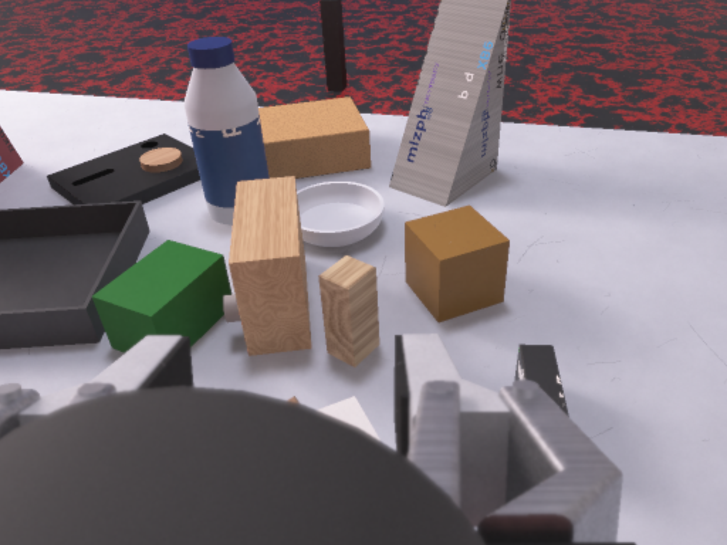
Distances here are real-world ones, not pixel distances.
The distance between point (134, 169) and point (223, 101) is 15.5 cm.
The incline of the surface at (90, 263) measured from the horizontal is 0°.
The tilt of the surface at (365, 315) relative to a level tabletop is 90°.
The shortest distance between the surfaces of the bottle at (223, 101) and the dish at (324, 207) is 2.2 cm.
